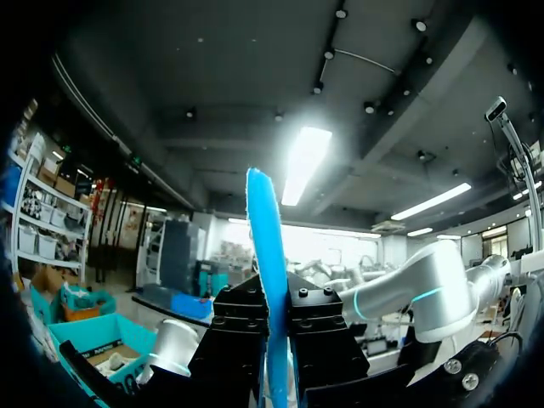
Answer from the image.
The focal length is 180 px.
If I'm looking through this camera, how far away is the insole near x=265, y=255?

8.3 centimeters

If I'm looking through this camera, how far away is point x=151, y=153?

226.5 centimeters

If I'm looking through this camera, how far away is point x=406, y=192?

290.8 centimeters

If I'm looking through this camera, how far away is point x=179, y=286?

146.0 centimeters

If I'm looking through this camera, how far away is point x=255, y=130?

237.0 centimeters

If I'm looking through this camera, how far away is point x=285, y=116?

205.3 centimeters

